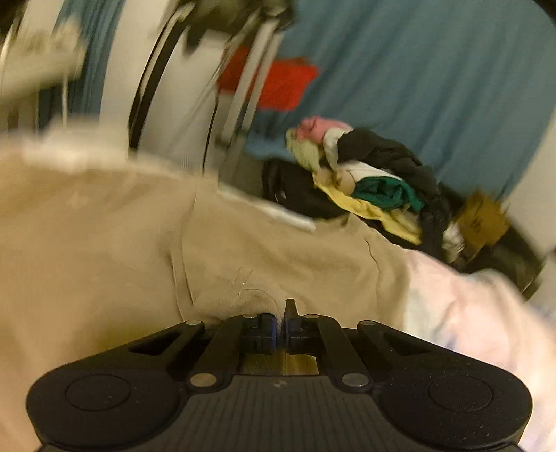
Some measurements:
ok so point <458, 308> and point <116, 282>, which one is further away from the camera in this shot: point <458, 308>
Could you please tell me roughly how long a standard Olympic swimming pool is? About 50 metres
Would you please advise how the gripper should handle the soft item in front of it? Pinch a fold of it gently and lift slowly so that it does not snag or slip.
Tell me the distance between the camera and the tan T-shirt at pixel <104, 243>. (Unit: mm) 174
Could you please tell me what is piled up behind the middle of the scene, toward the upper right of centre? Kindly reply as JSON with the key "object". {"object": "pile of colorful fabric"}
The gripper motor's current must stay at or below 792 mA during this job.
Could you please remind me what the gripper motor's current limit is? 792 mA
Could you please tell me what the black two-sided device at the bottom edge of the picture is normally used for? It is normally used for grasping and holding objects.
